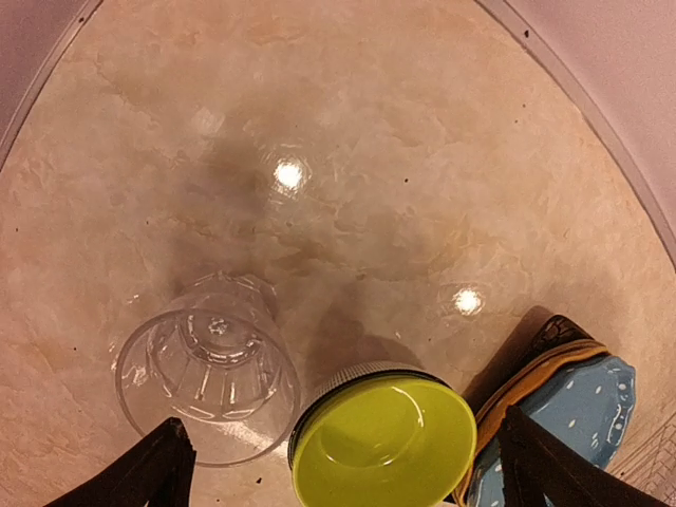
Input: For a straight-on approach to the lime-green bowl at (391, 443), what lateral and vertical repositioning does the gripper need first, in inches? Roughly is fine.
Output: Right by 1 inch / down by 5 inches
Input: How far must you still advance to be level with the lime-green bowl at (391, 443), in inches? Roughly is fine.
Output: 4 inches
